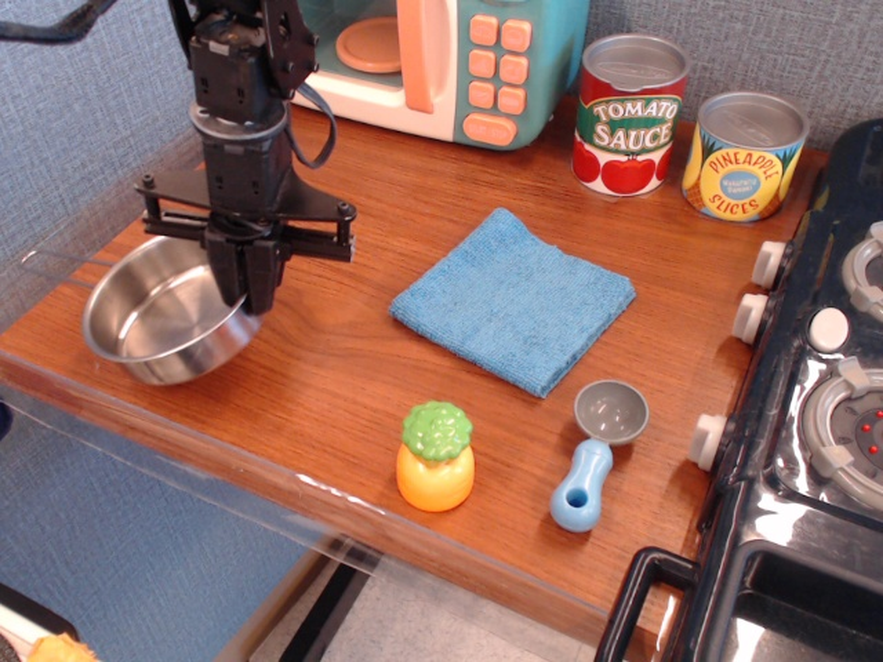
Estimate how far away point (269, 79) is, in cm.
34.8
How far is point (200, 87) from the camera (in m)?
0.346
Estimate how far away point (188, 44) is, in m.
0.343
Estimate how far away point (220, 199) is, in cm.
38.2
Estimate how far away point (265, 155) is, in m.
0.364
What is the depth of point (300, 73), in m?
0.357
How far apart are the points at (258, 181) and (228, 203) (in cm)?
2.1
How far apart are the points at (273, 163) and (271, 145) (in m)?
0.012
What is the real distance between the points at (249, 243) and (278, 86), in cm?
8.9
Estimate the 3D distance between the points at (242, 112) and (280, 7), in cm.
4.8
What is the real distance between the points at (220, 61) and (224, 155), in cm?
4.4
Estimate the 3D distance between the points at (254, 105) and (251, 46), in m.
0.023
